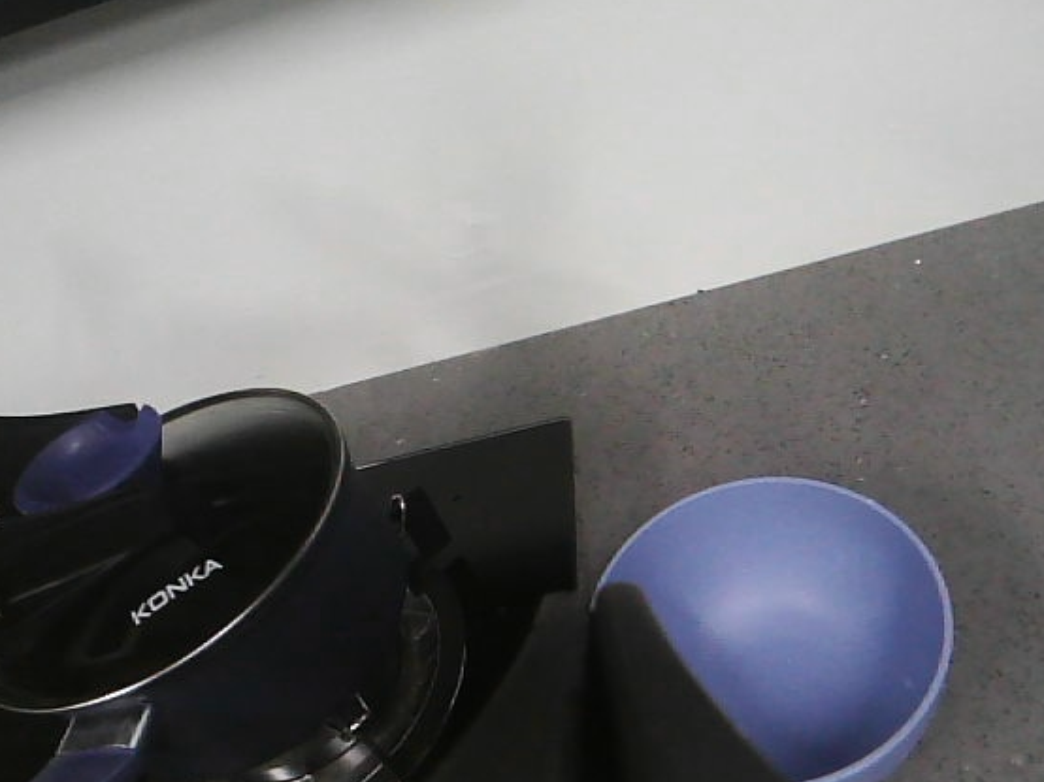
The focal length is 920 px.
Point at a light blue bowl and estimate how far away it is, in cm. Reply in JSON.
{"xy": [799, 600], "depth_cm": 44.8}
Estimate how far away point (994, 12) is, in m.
0.550
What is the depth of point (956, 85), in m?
0.579
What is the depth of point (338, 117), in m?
0.566
